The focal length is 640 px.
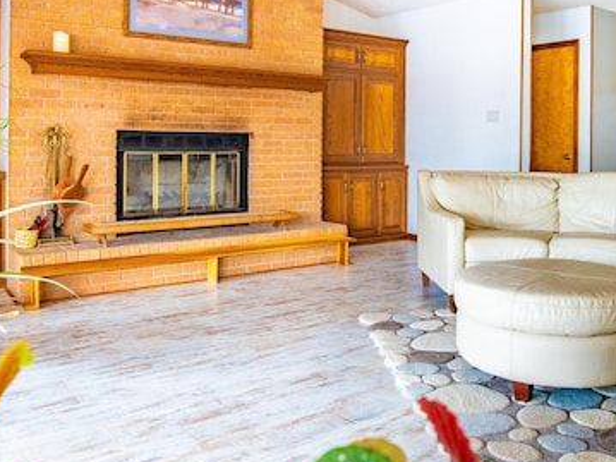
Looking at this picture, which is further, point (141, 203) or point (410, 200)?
point (410, 200)

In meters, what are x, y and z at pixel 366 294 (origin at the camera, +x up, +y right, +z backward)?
(-0.45, 0.42, -4.57)

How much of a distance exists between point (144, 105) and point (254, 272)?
158 centimetres

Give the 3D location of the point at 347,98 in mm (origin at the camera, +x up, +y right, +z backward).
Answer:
(1331, 401, -6368)

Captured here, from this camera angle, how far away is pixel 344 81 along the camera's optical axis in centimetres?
633

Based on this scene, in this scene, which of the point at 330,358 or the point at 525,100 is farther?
the point at 525,100

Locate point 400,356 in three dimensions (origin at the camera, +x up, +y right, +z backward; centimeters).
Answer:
(-62, 47, -323)

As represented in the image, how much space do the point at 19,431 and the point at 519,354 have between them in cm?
193

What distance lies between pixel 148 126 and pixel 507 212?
282cm

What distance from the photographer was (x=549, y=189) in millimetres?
4448

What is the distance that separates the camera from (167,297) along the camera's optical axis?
15.3ft

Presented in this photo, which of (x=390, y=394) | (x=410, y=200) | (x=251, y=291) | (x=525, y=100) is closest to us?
(x=390, y=394)

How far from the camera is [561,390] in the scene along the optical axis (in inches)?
109

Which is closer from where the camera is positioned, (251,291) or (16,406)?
(16,406)

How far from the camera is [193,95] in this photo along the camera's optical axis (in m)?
5.29

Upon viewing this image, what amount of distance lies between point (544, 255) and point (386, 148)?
10.2 ft

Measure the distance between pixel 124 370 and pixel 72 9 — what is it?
2869 mm

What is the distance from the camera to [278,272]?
545cm

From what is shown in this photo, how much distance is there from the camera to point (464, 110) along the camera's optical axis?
20.5ft

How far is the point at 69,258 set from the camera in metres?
4.50

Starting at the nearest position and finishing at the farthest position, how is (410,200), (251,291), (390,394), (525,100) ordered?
1. (390,394)
2. (251,291)
3. (525,100)
4. (410,200)

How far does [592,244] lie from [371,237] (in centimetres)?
314

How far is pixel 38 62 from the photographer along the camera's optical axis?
14.9 ft
